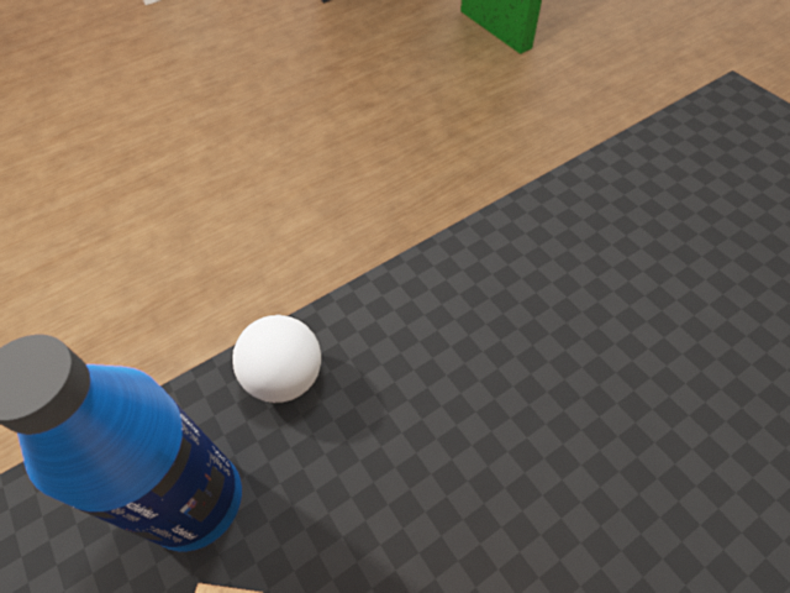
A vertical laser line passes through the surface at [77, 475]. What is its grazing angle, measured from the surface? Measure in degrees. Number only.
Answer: 24
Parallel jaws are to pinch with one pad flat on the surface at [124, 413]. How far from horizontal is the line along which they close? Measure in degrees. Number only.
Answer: 24
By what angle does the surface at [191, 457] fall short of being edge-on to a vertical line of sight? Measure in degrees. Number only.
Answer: 0
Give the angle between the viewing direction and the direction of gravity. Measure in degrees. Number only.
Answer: 33
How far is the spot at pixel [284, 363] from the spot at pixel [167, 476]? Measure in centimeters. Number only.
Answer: 10
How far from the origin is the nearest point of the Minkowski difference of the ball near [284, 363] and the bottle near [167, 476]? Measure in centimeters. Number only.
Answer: 3
